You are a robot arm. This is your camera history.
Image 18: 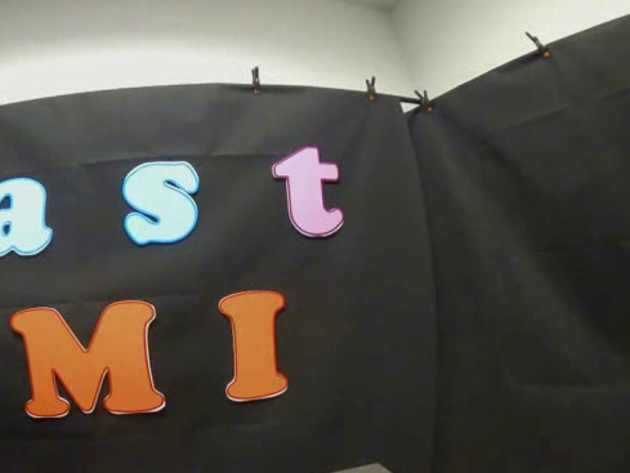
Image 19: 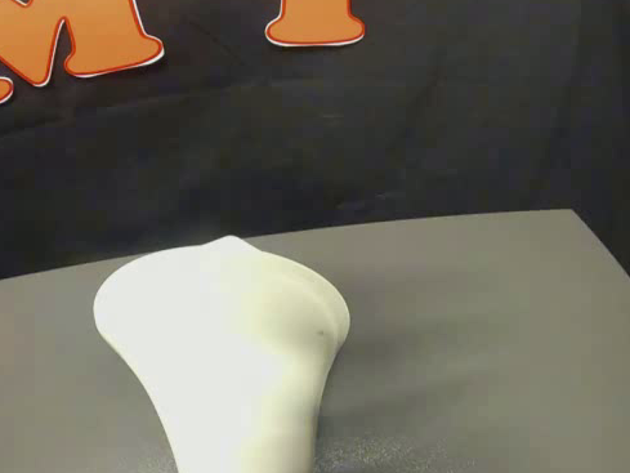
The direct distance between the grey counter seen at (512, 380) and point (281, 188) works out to 28 inches.
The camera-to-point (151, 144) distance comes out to 27 inches.
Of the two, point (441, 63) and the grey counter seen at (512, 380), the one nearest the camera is the grey counter seen at (512, 380).
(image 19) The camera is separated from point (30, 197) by 25 inches.
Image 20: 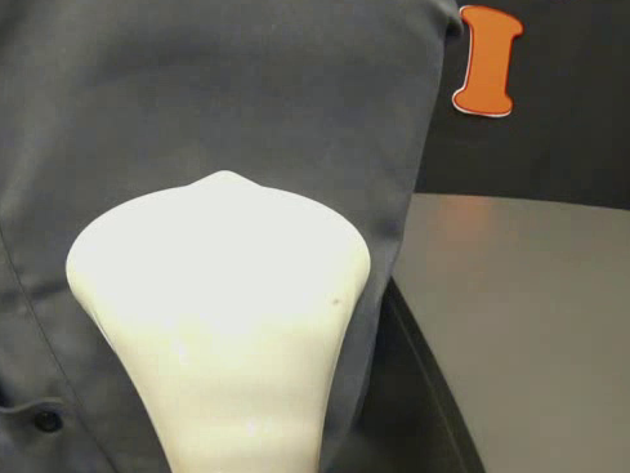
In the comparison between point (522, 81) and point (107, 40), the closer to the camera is point (107, 40).
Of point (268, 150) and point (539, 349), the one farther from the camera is point (539, 349).
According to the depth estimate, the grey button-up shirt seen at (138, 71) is 5 inches from the camera.
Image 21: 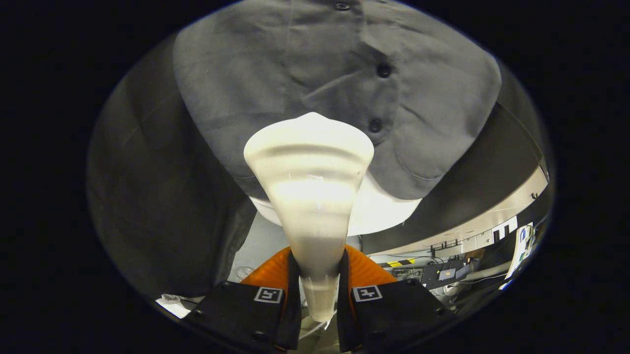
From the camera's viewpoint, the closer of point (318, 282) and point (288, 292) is point (288, 292).
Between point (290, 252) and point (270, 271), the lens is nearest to point (270, 271).
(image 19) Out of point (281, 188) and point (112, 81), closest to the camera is point (112, 81).
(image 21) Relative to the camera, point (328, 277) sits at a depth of 4 inches.
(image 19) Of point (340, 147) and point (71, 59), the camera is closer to point (71, 59).
